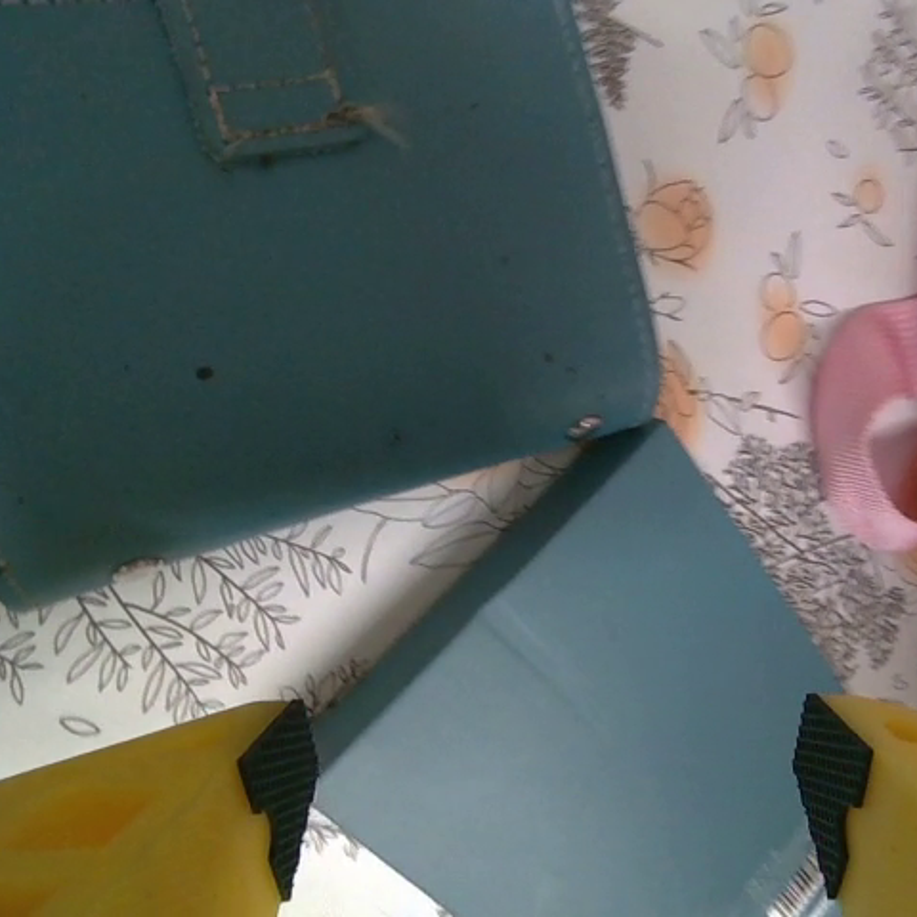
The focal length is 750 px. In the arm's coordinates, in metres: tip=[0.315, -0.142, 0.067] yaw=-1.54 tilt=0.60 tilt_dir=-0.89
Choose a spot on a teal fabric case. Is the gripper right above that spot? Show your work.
Teal fabric case: pixel (251, 268)
Going straight down, the gripper lands at: (450, 641)
Gap right in the image ≈ -0.030 m
Gap up in the image ≈ 0.060 m
Image right, in the arm's axes = (cos(yaw), sin(yaw)) = (cos(-1.54), sin(-1.54)) = (0.031, -1.000)
Image up, in the arm's axes = (-sin(yaw), cos(yaw)) = (1.000, 0.031)
Move = gap right × image right + gap up × image up = -0.030 × (0.031, -1.000) + 0.060 × (1.000, 0.031) = (0.059, 0.032) m
Target = tip + move = (0.315, -0.142) + (0.059, 0.032) = (0.374, -0.110) m
Distance to move = √(0.059² + 0.032²) = 0.067 m
Lined up (within 0.02 m)? 0.067 ≥ 0.02, so no
